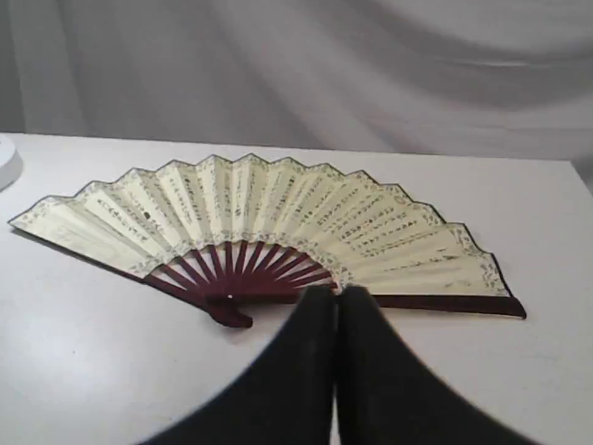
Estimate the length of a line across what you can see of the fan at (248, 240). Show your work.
True span ≈ 48.9 cm
Edges: (56, 247), (469, 232)
Span in pixels = √((469 − 56)² + (247 − 232)²) = 413 px
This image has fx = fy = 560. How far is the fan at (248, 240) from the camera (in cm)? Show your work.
Distance from the camera = focal length × true span / span in pixels = 560 × 48.9 / 413 = 66.3 cm
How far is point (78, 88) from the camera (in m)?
1.579
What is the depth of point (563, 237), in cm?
71.1
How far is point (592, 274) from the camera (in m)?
0.656
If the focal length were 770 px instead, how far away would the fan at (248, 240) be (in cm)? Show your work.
Distance from the camera = focal length × true span / span in pixels = 770 × 48.9 / 413 = 91.2 cm
